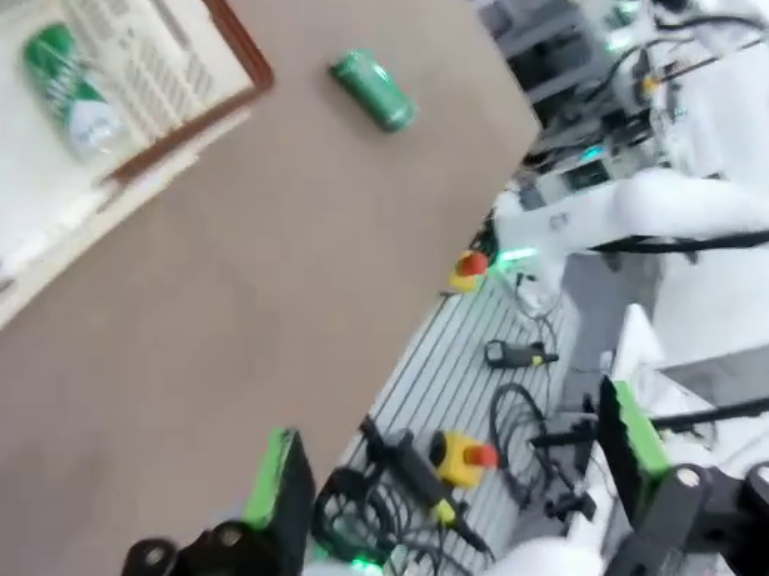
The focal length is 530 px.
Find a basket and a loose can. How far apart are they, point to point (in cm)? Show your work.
Basket: at (193, 18), depth ≈ 33.0 cm
Loose can: at (374, 89), depth ≈ 68.8 cm
Offset across the image ≈ 11.9 cm
Depth offset = 68.8 − 33.0 = 35.8 cm
Distance = √(offset across the image² + depth offset²) = √(11.9² + 35.8²) = 37.7 cm
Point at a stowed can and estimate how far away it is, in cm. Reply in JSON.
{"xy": [70, 86], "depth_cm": 37.4}
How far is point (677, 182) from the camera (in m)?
0.873
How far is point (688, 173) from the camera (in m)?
2.643
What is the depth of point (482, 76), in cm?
101.2
